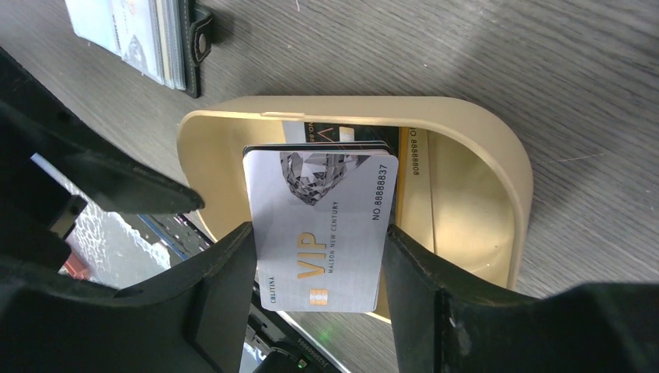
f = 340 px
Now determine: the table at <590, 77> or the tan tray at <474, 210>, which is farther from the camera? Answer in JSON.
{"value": "tan tray"}

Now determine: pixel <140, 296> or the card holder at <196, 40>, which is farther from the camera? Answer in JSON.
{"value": "card holder at <196, 40>"}

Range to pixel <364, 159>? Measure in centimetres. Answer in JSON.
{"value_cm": 11.6}

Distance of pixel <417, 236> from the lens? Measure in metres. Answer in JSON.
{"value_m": 0.177}

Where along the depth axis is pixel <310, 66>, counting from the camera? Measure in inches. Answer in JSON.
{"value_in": 6.9}

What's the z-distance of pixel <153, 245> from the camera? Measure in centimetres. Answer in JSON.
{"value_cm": 42.0}

